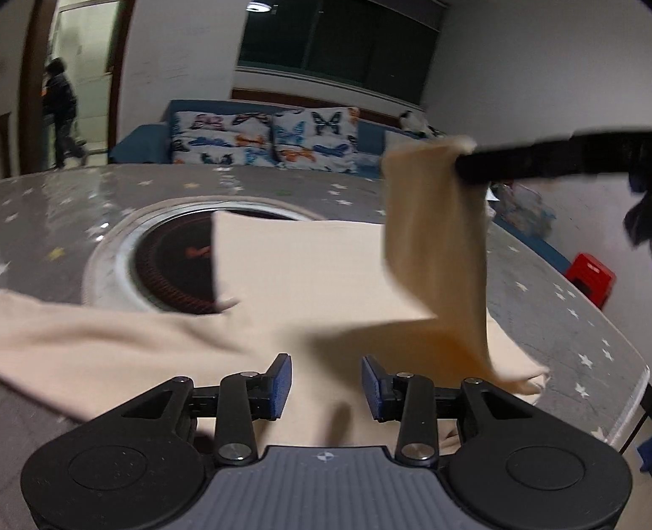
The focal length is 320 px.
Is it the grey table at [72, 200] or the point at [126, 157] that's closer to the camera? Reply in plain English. Measured from the camera, the closer of the grey table at [72, 200] and the point at [126, 157] is the grey table at [72, 200].
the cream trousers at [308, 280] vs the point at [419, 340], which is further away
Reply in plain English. In this photo, of the cream trousers at [308, 280] and the point at [419, 340], the more distant one is the cream trousers at [308, 280].
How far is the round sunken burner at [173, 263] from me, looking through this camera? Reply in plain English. Relative to the camera, the round sunken burner at [173, 263] sits at a depth of 280 millimetres.
